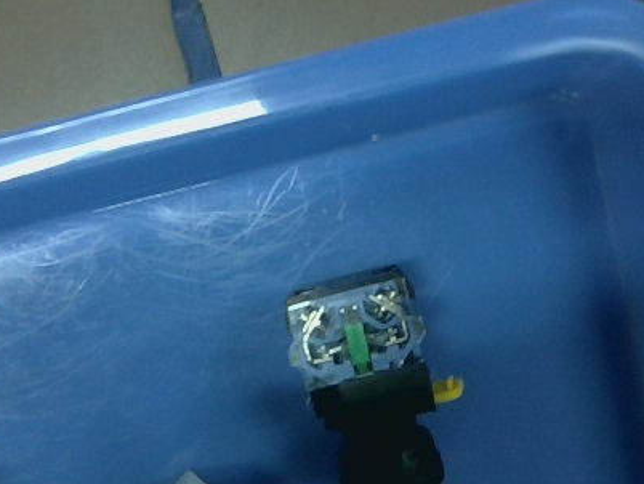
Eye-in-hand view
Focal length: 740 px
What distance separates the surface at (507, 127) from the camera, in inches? 8.1 in.
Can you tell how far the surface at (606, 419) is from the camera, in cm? 21.4 cm.
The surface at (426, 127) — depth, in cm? 20.3 cm.
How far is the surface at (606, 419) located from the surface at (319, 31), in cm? 13.8 cm.
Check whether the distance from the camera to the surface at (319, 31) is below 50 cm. Yep.
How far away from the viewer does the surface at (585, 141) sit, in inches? 8.0 in.
